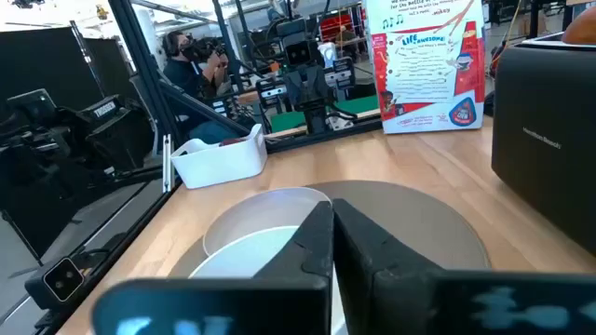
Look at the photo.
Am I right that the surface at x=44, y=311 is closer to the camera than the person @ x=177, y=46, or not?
yes
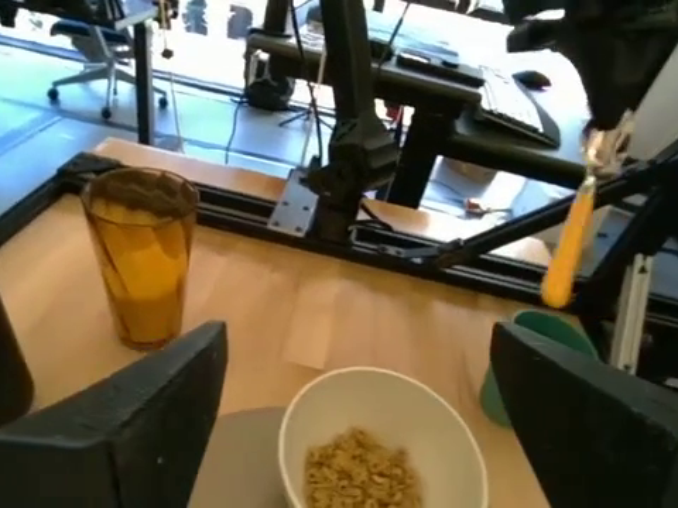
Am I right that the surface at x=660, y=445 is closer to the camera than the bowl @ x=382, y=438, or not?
yes
